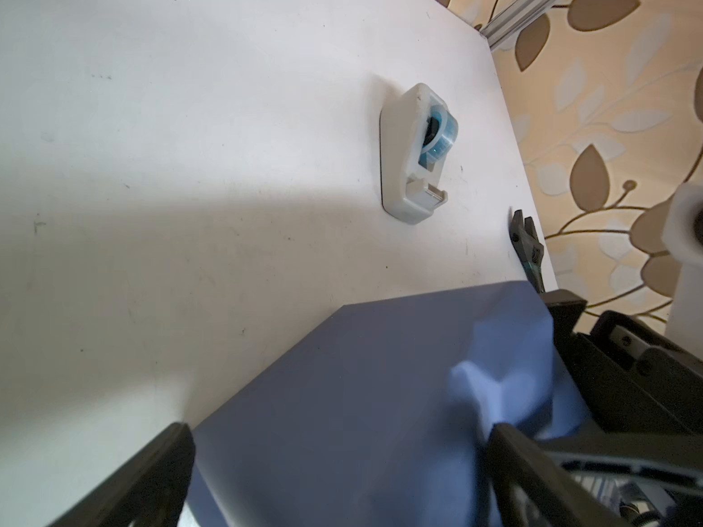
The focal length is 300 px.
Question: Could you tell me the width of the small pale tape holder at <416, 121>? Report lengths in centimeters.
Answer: 6.3 cm

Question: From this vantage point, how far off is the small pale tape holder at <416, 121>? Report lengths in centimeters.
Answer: About 27.6 cm.

